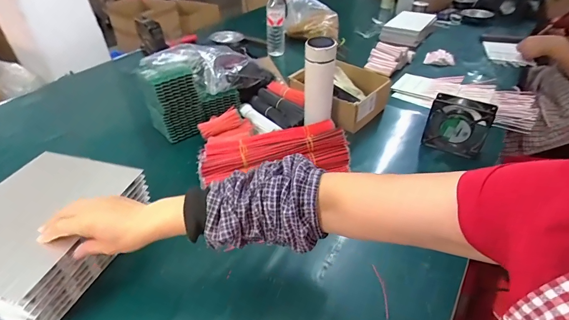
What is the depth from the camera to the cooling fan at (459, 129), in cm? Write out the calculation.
Edges: (428, 116), (488, 133)
Real size across the line of sight ≈ 13.6 cm
Size in pixels = √((488 - 428)² + (133 - 116)²) = 62 px
Focal length ≈ 320 px
Distance from the camera = focal length · real size / size in pixels = 320 · 13.6 / 62 = 70.2 cm
